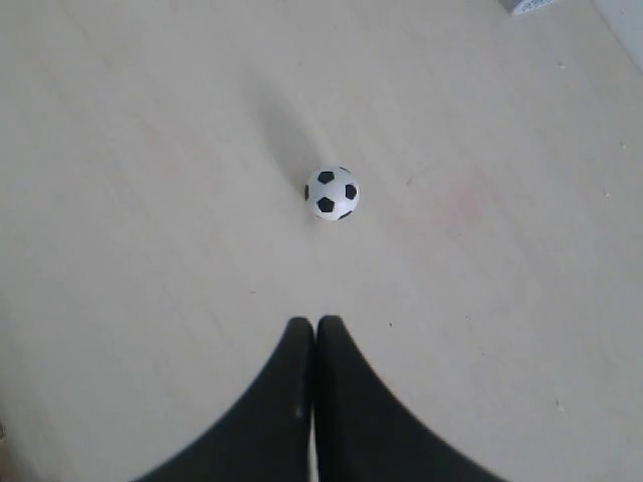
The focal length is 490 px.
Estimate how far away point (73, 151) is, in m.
0.293
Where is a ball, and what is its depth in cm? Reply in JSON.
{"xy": [332, 194], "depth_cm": 30.5}
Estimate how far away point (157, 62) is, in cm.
32.6
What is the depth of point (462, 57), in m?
0.420
